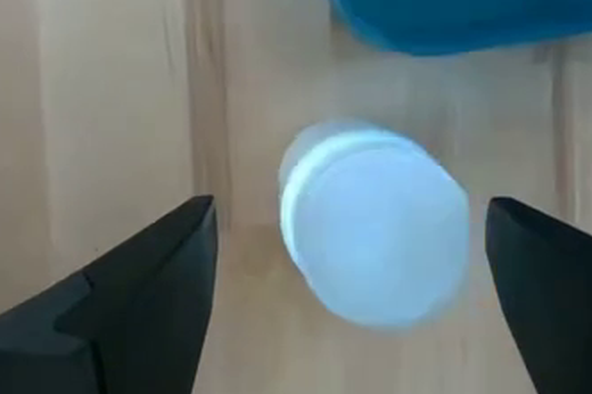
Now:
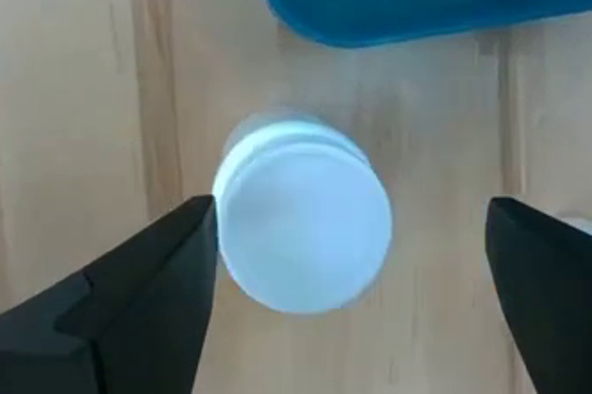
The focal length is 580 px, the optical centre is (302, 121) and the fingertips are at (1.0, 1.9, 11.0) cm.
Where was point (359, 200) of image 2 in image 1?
[435, 211]
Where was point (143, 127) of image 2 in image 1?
[193, 134]
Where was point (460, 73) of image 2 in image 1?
[513, 82]
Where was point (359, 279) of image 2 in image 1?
[436, 291]
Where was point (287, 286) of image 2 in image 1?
[365, 296]
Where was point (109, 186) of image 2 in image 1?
[160, 194]
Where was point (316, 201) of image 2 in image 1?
[392, 211]
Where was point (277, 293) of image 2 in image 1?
[353, 302]
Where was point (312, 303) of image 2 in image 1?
[388, 314]
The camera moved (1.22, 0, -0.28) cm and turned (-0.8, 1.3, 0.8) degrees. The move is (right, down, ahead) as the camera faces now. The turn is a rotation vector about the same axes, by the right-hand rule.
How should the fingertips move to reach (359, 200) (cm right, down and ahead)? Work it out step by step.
Same point in image 1: (435, 211)
Lens distortion: small
Corrected for the turn = (435, 211) rotated by (0.8, -1.3, -0.8) degrees = (422, 201)
Parallax in x = 422 − 359 = 63 px
Pixels from centre = 422 − 302 = 120 px
Depth = (focal length × move right − pixels from centre × move ahead) / parallax = (580 × 1.22 − 120 × (-0.28)) / 63 = (707.6 − (-33.6)) / 63 = 741.2 / 63 = 11.8 cm
Right of the camera = (x − centre x) × depth / focal length = (359 − 302) × 11.8 / 580 = 1.2 cm
Down from the camera = (y − centre y) × depth / focal length = (200 − 121) × 11.8 / 580 = 1.6 cm
Offset = (right, down, depth) − fingertips = (1.2, 1.6, 11.8) − (1.0, 1.9, 11.0) = (0.2, -0.3, 0.8) cm
Between the fingers? maybe
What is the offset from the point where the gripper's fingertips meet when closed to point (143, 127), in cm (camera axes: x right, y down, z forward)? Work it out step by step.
Same point in image 1: (193, 134)
Lens distortion: small
Corrected for the turn = (193, 134) rotated by (0.8, -1.3, -0.8) degrees = (179, 128)
Parallax in x = 179 − 143 = 36 px
Pixels from centre = 179 − 302 = -123 px
Depth = (focal length × move right − pixels from centre × move ahead) / parallax = (580 × 1.22 − (-123) × (-0.28)) / 36 = (707.6 − 34.44) / 36 = 673.16 / 36 = 18.7 cm
Right of the camera = (x − centre x) × depth / focal length = (143 − 302) × 18.7 / 580 = -5.1 cm
Down from the camera = (y − centre y) × depth / focal length = (127 − 121) × 18.7 / 580 = 0.2 cm
Offset = (right, down, depth) − fingertips = (-5.1, 0.2, 18.7) − (1.0, 1.9, 11.0) = (-6.1, -1.7, 7.7) cm
Between the fingers? no
